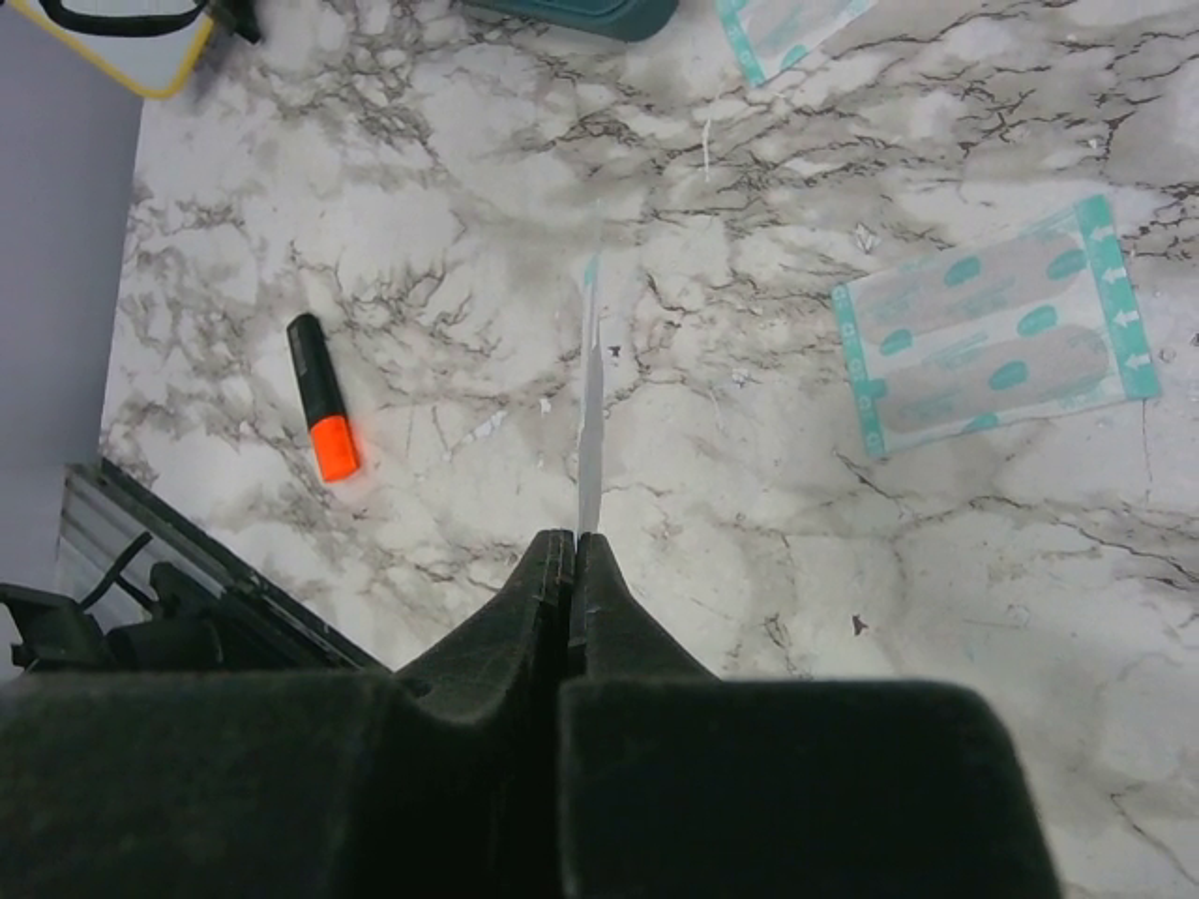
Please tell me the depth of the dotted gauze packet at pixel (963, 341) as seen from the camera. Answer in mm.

250 mm

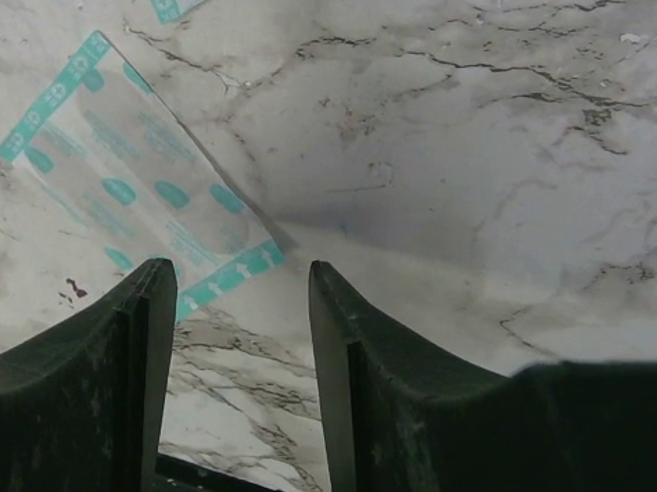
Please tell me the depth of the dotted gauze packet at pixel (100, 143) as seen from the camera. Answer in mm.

175 mm

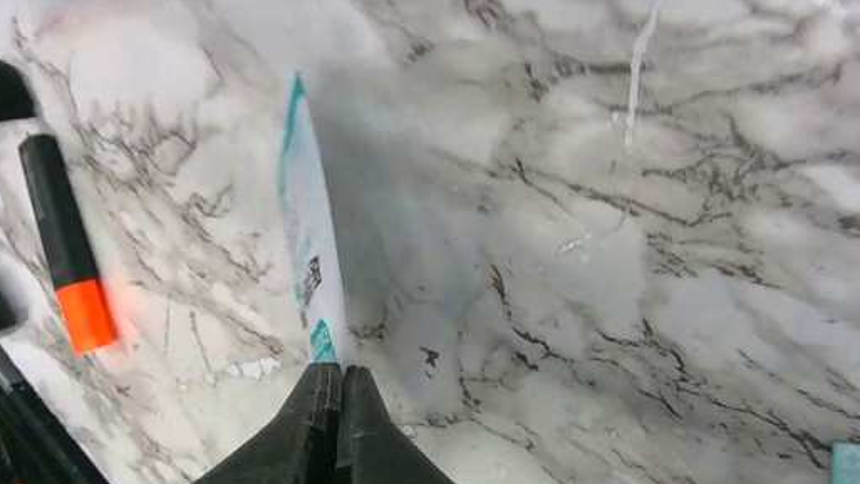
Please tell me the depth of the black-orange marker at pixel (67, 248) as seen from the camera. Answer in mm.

307 mm

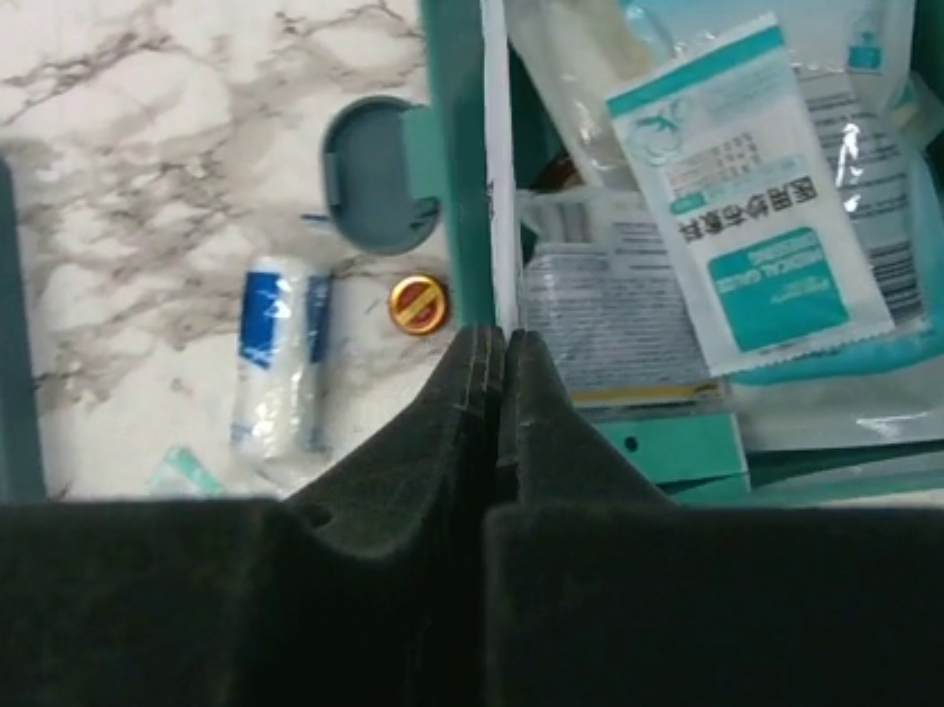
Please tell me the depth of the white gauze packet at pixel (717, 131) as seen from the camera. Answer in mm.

273 mm

